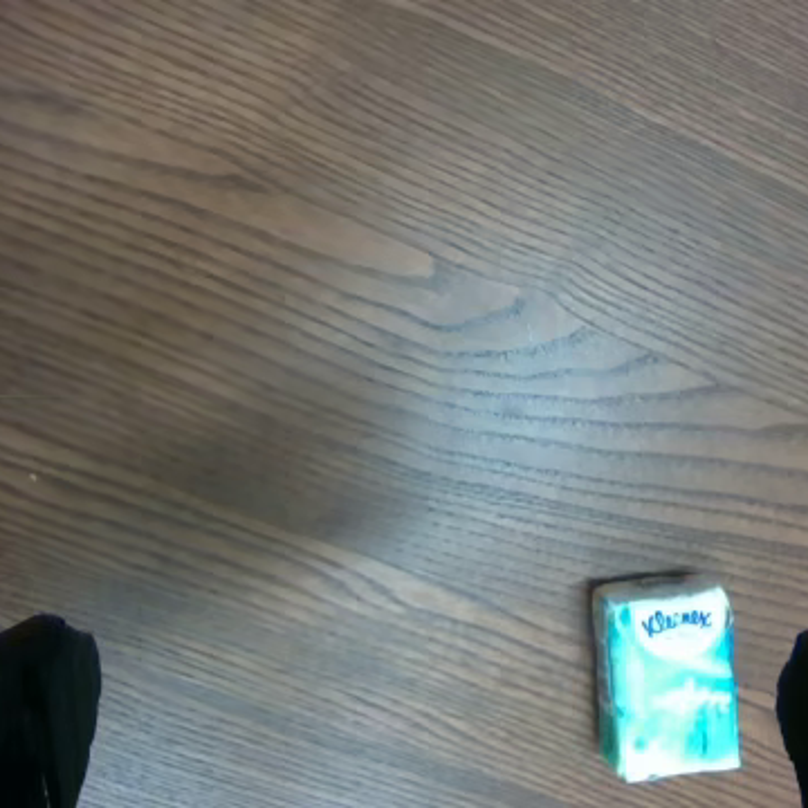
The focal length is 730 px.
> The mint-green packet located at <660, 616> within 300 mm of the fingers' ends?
yes
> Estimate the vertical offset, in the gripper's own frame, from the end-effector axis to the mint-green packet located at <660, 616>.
127 mm down
